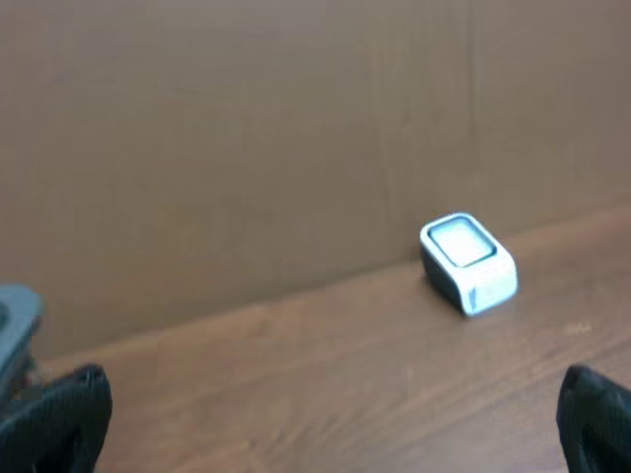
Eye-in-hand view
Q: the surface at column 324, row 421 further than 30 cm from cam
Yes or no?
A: Yes
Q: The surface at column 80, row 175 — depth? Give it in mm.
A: 596 mm
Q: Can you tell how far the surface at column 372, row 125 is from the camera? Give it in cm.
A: 61.0 cm
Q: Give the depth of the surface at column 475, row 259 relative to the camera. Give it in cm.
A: 56.7 cm
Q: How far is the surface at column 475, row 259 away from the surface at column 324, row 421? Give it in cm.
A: 28.5 cm
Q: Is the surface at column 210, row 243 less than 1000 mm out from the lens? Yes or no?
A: Yes
